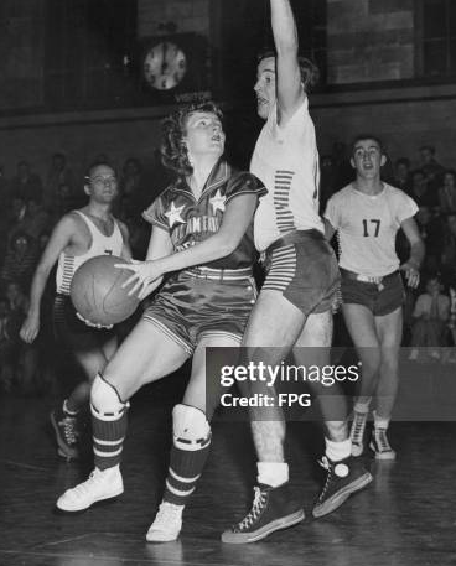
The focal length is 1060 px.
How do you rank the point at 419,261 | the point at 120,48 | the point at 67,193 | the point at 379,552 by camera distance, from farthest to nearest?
1. the point at 120,48
2. the point at 67,193
3. the point at 419,261
4. the point at 379,552

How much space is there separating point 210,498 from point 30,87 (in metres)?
14.1

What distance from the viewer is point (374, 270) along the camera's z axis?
6.57 meters

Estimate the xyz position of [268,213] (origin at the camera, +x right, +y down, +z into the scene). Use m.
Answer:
(0.16, -0.28, 4.33)

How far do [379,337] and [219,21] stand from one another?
11366 millimetres

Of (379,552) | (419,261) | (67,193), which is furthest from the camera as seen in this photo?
(67,193)

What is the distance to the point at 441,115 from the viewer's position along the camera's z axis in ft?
49.8

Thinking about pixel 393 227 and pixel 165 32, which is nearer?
pixel 393 227

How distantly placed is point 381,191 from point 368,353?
107cm

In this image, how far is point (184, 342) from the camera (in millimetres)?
4216

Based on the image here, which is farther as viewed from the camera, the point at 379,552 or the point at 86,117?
the point at 86,117

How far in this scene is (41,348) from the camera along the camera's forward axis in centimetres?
1250

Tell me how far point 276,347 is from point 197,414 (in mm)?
405

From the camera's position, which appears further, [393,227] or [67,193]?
[67,193]

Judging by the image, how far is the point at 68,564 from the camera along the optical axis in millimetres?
3690

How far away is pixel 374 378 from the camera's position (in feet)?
21.6

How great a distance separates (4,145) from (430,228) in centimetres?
856

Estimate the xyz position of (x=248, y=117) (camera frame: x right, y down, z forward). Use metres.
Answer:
(0.31, -2.54, 16.14)

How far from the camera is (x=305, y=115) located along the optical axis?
431cm

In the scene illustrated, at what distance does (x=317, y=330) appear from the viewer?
15.6 feet

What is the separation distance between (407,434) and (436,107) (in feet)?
26.8

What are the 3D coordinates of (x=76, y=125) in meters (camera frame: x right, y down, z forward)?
(-2.49, -2.58, 17.23)

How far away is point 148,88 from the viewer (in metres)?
16.4
